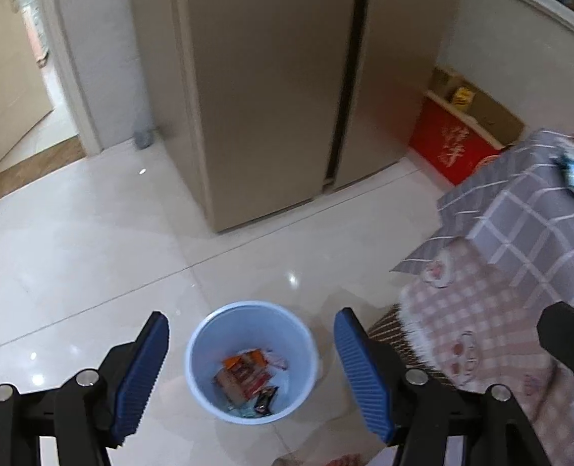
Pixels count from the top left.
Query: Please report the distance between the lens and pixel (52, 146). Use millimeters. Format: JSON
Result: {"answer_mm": 1269}
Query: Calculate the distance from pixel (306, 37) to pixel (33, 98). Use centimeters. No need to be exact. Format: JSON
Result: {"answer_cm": 178}
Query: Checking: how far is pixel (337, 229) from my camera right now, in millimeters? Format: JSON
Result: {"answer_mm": 1077}
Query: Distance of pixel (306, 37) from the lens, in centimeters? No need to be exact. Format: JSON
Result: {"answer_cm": 62}
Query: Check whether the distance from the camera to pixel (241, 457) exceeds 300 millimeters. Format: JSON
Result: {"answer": true}
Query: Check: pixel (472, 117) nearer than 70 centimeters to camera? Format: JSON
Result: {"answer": false}
